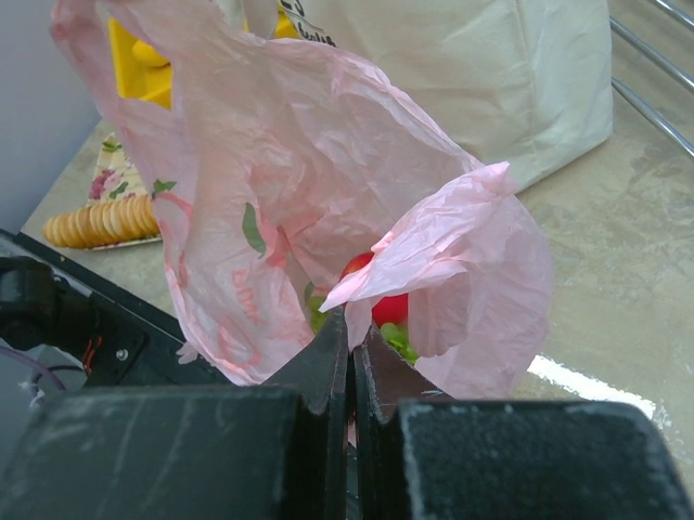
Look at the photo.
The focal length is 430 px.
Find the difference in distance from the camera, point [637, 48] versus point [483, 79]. 7.2 inches
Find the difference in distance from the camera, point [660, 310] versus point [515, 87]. 2.8 inches
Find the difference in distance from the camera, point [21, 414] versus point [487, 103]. 7.9 inches
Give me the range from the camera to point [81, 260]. 24.4 inches
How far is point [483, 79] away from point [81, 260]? 23.4 inches
